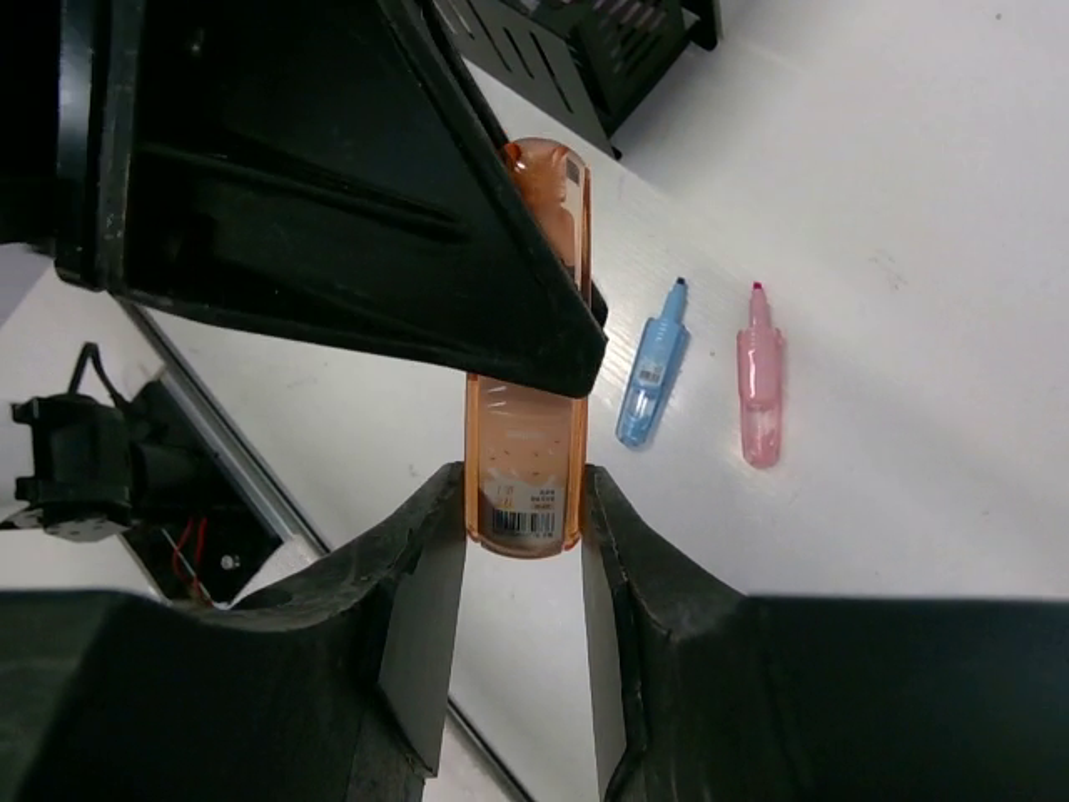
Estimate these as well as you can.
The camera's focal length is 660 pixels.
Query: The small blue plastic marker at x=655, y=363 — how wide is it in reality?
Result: 1.1 in.
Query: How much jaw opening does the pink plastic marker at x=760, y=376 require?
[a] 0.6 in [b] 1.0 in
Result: [b]
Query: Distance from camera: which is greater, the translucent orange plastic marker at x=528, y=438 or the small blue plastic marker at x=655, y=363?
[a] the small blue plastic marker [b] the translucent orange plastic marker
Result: [a]
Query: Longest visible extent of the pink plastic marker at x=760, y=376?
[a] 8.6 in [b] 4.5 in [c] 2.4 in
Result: [b]
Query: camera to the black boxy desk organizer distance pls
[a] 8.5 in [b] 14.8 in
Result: [b]
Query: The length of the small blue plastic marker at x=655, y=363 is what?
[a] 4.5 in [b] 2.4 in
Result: [a]
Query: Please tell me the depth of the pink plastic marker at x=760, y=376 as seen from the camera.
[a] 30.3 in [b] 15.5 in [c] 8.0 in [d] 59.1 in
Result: [b]
